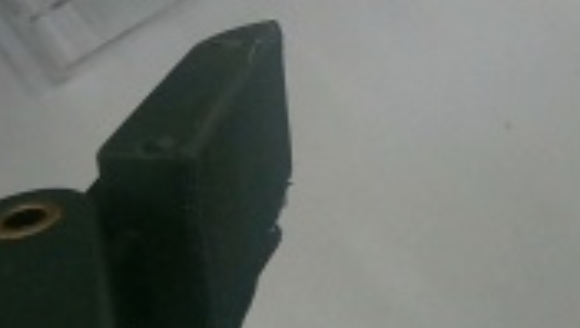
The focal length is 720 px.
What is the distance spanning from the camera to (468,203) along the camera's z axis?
0.699 ft

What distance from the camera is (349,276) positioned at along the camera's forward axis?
0.210 m

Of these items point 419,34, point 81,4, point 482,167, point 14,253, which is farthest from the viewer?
point 81,4

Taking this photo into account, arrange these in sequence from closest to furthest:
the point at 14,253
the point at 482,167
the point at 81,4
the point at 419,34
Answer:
the point at 14,253, the point at 482,167, the point at 419,34, the point at 81,4

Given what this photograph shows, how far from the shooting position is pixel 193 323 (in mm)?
82

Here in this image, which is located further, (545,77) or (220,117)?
(545,77)

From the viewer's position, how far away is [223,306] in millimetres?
84

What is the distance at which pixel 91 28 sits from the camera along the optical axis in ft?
0.894

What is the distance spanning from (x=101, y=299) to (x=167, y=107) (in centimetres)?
2.5

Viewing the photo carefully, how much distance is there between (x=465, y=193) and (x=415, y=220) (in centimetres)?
1.7

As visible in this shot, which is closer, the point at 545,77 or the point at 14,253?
the point at 14,253

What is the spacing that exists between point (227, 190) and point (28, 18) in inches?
7.31

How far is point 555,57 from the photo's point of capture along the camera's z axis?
23.3 cm

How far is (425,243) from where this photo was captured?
21.0cm

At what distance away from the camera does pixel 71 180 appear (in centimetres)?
24.6

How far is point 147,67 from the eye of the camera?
264 millimetres

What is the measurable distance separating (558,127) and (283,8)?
110 millimetres

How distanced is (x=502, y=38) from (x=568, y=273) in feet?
0.290

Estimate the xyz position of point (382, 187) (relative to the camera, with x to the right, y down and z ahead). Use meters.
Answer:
(0.029, 0.007, 0.222)

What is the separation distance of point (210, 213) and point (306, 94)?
0.168m

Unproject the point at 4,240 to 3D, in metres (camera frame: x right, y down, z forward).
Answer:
(-0.026, 0.007, 0.076)

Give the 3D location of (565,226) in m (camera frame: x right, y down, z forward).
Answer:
(0.080, 0.019, 0.203)

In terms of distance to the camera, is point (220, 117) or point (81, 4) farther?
point (81, 4)
